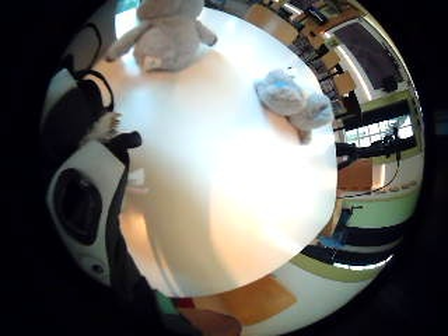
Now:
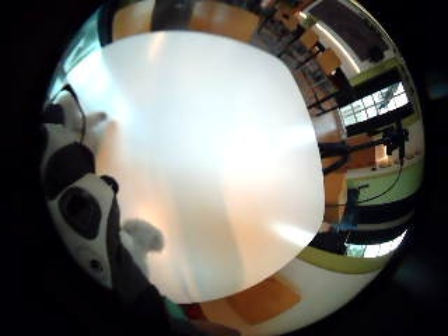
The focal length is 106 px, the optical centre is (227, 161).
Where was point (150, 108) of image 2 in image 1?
[261, 71]
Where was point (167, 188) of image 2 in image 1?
[274, 122]
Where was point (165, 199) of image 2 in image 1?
[272, 129]
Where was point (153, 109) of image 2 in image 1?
[263, 72]
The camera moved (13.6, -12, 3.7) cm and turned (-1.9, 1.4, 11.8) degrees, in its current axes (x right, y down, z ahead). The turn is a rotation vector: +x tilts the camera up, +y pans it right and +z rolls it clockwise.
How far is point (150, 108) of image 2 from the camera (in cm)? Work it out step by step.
Match in image 1: (261, 71)
Lens distortion: too large to triangulate
Depth by eye ≈ 12.0 cm
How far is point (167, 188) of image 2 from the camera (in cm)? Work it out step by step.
Match in image 1: (274, 122)
Lens distortion: too large to triangulate
Depth by eye ≈ 12.3 cm
